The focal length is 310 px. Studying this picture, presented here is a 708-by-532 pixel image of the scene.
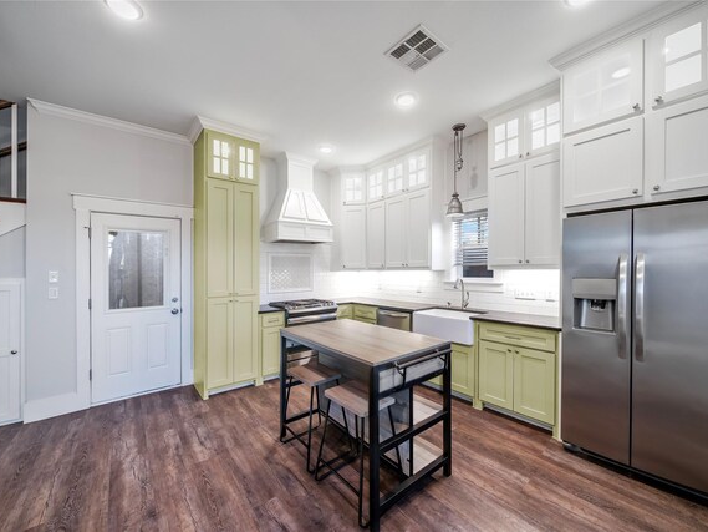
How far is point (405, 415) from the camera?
6.81 ft

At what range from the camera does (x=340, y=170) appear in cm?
487

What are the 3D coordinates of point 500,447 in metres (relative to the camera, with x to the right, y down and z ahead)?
(1.17, 1.44, 2.42)

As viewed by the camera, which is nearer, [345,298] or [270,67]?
[270,67]

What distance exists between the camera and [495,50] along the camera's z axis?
7.48ft

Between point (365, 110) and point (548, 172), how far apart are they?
1.85 m

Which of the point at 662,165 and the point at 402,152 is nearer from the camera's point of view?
the point at 662,165

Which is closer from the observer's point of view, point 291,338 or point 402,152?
point 291,338

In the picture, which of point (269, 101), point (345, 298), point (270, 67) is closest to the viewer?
point (270, 67)

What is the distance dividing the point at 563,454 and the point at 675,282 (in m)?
1.46

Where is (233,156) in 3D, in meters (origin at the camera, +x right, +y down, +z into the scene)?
(-1.38, -1.26, 3.56)

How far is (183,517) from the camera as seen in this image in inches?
71.0

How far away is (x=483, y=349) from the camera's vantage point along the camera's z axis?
2996mm

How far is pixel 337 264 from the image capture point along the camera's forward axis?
5037mm

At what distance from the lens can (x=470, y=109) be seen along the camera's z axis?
10.2 ft

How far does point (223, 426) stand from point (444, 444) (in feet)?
6.44

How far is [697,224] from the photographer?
179cm

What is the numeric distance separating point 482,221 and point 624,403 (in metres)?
2.22

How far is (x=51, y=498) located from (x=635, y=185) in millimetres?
4340

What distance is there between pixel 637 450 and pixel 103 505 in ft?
11.2

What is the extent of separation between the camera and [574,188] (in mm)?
2350

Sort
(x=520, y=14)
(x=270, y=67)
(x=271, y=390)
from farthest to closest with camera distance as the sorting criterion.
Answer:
1. (x=271, y=390)
2. (x=270, y=67)
3. (x=520, y=14)

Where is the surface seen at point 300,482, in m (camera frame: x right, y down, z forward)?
(-0.36, 1.46, 2.07)
